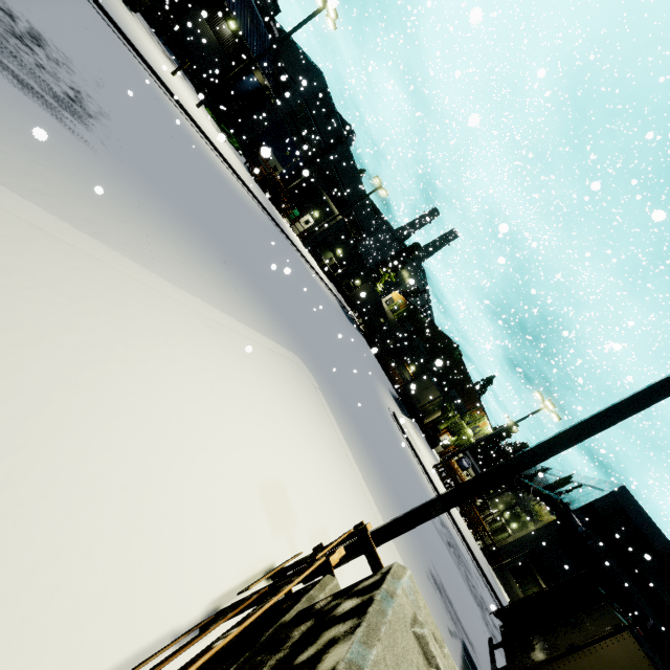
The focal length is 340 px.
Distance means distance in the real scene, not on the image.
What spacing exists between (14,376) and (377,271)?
167 feet

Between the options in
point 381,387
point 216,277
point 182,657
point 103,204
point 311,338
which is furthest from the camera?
point 381,387

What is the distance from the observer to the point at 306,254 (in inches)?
1268

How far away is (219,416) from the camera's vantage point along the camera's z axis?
4645mm

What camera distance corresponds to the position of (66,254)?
3.74 m

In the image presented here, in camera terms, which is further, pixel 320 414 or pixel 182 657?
pixel 320 414

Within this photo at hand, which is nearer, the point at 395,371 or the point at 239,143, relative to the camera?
the point at 239,143

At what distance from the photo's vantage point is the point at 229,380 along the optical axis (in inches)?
215

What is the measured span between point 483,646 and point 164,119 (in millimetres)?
22026

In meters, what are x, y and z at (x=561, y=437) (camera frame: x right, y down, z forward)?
(2.56, 1.15, 3.78)

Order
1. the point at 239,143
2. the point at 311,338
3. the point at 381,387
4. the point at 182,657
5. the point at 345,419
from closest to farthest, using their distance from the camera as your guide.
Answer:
the point at 182,657, the point at 345,419, the point at 311,338, the point at 381,387, the point at 239,143

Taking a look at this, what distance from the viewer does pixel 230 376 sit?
558 cm

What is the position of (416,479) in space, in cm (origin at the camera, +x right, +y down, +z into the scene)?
(436, 779, 1800)

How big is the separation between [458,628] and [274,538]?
31.0ft

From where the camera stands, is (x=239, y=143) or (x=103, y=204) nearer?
(x=103, y=204)

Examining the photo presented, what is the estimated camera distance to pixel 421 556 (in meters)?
10.7

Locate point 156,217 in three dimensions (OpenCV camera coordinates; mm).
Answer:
(-3813, -2516, 7156)

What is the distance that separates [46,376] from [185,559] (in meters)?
1.97

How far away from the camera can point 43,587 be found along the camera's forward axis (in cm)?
203

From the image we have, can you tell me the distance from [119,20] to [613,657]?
1031 inches

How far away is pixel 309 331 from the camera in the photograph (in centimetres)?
1479

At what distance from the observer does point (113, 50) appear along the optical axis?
11742 mm

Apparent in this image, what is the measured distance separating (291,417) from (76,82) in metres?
8.76
